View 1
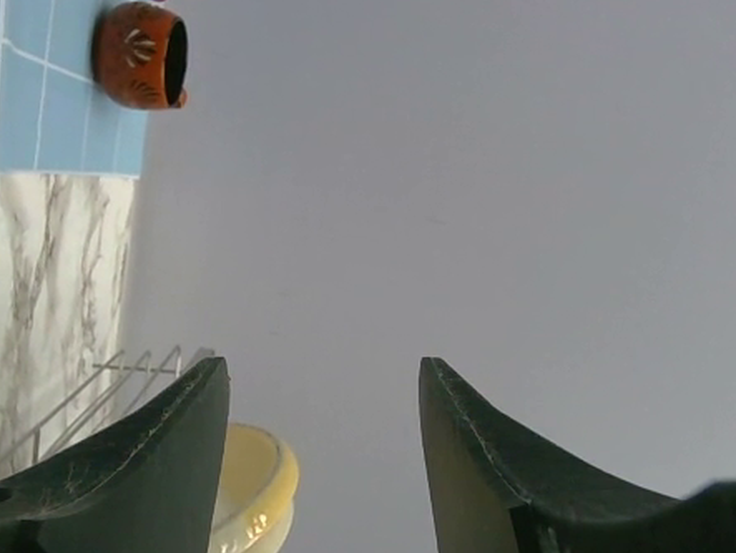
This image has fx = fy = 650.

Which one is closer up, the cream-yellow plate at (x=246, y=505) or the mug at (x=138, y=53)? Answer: the cream-yellow plate
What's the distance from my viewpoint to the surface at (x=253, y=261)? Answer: 27.8 inches
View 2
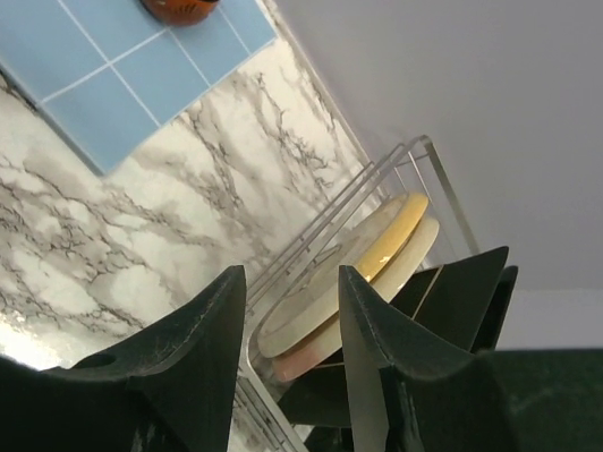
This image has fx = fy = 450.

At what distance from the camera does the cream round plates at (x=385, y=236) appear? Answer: 13.1 inches
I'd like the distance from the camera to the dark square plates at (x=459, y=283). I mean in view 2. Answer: 15.3 inches
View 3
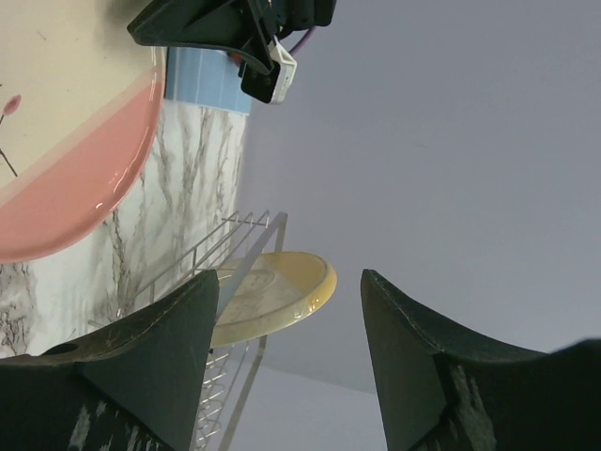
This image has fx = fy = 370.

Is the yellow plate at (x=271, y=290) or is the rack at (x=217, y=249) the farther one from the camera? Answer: the rack
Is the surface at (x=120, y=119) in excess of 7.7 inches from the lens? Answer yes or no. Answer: yes
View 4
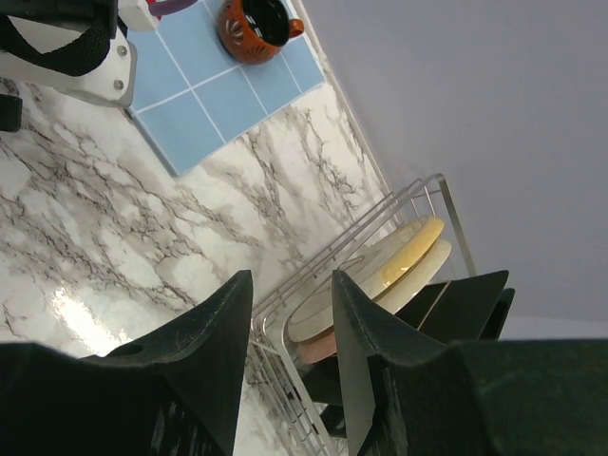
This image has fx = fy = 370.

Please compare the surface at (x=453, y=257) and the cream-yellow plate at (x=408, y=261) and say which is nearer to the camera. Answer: the cream-yellow plate at (x=408, y=261)
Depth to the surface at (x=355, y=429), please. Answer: 3.4 inches
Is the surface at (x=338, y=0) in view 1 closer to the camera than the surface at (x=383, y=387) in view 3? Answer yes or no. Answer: no
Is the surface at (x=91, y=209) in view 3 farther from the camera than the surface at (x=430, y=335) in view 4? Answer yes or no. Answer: no
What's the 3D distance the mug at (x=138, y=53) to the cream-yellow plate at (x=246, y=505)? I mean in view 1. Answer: 13.4 inches
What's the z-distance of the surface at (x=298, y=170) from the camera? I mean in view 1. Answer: 27.4 inches
